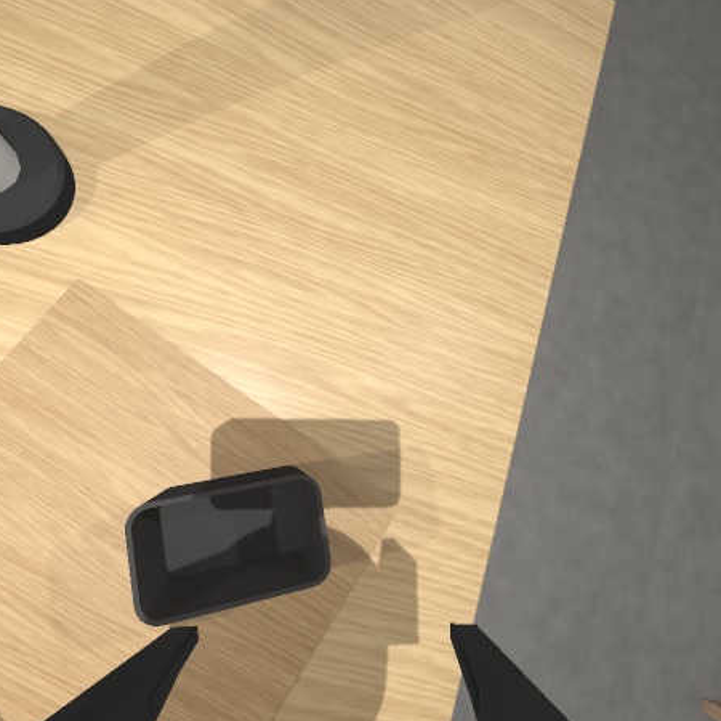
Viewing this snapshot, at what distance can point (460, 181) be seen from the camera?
411 mm

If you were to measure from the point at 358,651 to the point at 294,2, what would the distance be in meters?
0.529

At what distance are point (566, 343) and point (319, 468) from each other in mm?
1049

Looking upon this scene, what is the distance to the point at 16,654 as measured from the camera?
0.906ft

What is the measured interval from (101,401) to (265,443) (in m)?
0.115

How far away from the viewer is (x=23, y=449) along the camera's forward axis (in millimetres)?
296

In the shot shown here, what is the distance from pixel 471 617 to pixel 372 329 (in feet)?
0.798

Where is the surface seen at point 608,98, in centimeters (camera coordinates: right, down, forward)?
(73.5, -77.3, 137.1)

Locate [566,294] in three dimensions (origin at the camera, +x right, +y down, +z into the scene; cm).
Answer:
(55.8, -17.7, 122.8)

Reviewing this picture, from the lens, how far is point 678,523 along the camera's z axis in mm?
1197

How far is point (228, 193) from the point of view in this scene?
359mm

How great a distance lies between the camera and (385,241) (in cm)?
38.4

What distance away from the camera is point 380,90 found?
406 millimetres

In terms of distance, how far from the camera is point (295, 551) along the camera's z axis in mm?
317
